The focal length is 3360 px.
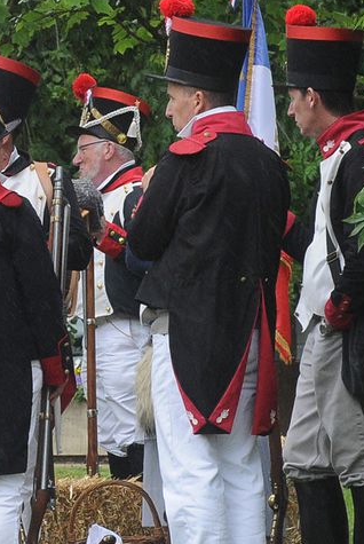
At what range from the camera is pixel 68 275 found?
16386 mm

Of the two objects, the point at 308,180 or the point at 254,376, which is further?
the point at 308,180

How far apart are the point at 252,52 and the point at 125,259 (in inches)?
50.7

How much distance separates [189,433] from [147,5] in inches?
658

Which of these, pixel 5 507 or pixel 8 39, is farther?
pixel 8 39

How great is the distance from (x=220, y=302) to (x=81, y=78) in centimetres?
568

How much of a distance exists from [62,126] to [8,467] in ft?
77.7

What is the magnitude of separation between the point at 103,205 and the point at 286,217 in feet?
11.1

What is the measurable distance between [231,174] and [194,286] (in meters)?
0.46

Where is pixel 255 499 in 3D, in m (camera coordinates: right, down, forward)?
(0.28, 0.88, 12.96)

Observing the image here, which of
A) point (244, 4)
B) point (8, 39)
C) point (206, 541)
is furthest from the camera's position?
point (8, 39)

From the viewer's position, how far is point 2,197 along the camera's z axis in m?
13.4

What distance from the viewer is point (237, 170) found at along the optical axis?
12939 millimetres

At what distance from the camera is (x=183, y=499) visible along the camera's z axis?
12733mm

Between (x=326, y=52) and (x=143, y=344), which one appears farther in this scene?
(x=143, y=344)

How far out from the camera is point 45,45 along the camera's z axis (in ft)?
120

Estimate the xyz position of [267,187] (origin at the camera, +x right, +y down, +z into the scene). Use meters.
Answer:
(0.33, -0.33, 13.12)

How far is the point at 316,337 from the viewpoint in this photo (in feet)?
44.6

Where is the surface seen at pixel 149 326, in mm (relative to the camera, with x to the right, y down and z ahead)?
(-132, 223, 13634)

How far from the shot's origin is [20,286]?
44.2 ft

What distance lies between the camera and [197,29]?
1329 cm

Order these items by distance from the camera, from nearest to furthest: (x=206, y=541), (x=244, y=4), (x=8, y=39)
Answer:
1. (x=206, y=541)
2. (x=244, y=4)
3. (x=8, y=39)

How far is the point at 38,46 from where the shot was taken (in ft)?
119
